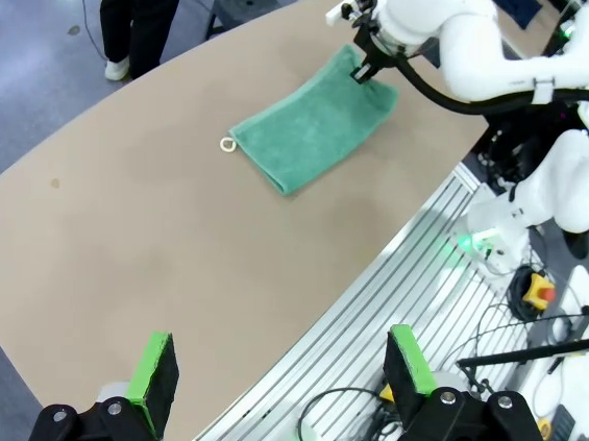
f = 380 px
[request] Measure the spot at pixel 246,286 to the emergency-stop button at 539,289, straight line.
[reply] 0.817 meters.
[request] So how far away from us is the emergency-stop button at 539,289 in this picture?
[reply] 0.895 meters.
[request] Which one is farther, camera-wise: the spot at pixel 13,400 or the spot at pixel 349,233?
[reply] The spot at pixel 13,400.
